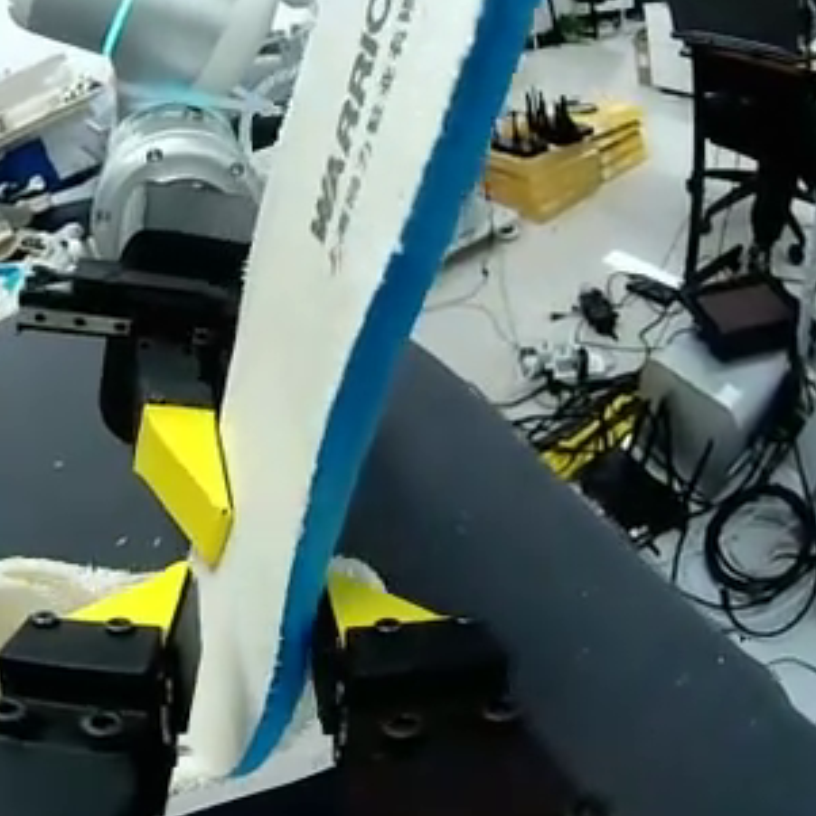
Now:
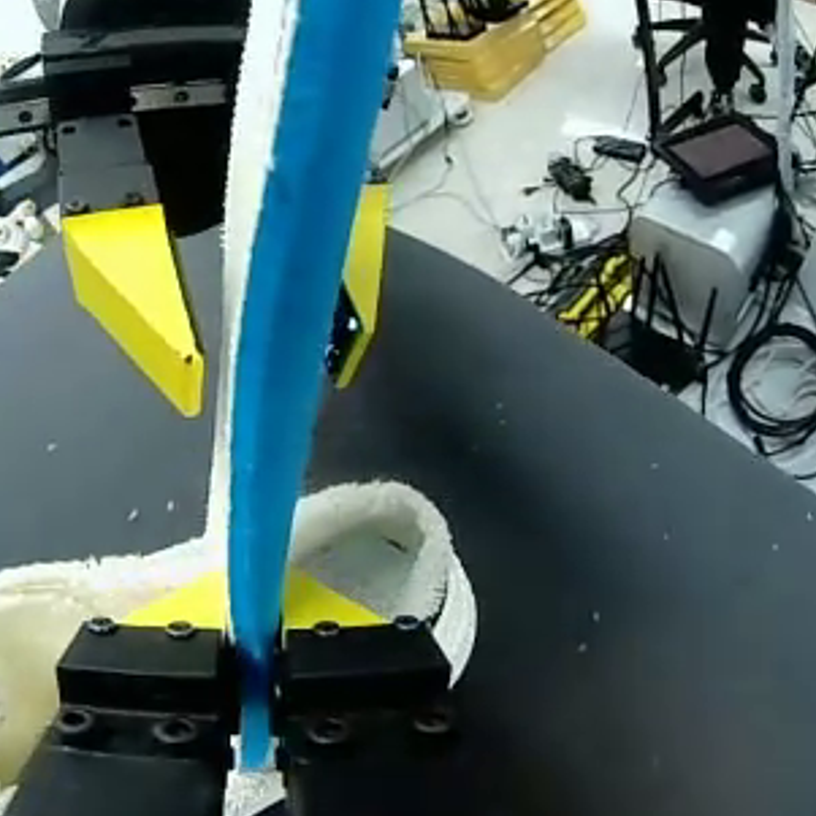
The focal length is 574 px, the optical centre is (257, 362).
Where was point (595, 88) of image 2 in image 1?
[640, 225]
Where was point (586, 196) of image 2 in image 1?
[609, 331]
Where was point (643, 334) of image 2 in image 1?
[635, 474]
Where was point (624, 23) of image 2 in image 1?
[681, 165]
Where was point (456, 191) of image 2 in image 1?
[486, 304]
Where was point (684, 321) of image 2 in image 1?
[676, 467]
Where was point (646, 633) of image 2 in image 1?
[546, 732]
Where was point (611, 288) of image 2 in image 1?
[613, 424]
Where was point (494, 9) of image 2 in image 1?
[560, 132]
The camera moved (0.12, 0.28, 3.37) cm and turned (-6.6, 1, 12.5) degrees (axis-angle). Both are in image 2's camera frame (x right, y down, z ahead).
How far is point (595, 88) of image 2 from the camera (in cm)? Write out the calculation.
Same point in image 1: (640, 225)
Lens distortion: too large to triangulate
Depth by eye ≈ 164.1 cm
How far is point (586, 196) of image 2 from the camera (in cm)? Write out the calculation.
Same point in image 1: (609, 331)
Lens distortion: too large to triangulate
Depth by eye ≈ 132.3 cm
